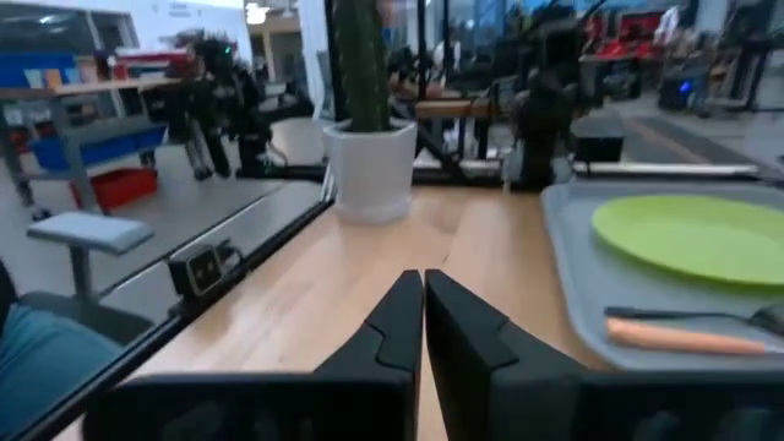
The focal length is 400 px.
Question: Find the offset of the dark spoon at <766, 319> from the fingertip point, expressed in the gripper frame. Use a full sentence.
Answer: The hand-frame displacement from the fingertips to the dark spoon at <766, 319> is 311mm right, 141mm down and 193mm forward.

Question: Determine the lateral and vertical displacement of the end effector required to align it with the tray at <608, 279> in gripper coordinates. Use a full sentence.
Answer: To line the gripper up with the tray at <608, 279> in its own frame, it should move 218mm right and 148mm down.

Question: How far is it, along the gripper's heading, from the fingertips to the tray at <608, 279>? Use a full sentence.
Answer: Depth-wise, along the approach, the tray at <608, 279> lies in front of the fingers by 274mm.

